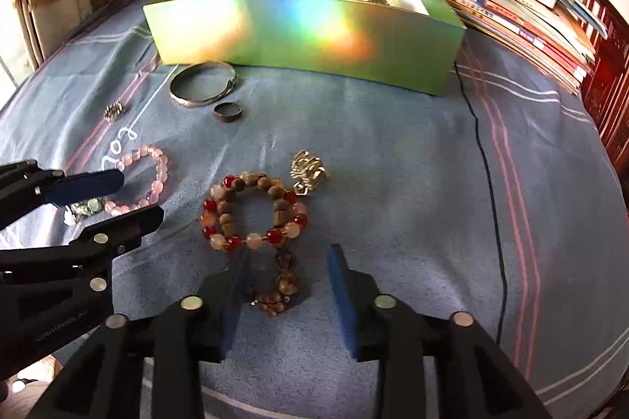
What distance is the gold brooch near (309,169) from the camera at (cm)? 15.8 cm.
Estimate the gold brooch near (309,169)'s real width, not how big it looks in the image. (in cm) 2.2 cm.
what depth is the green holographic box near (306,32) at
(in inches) 7.3 in.
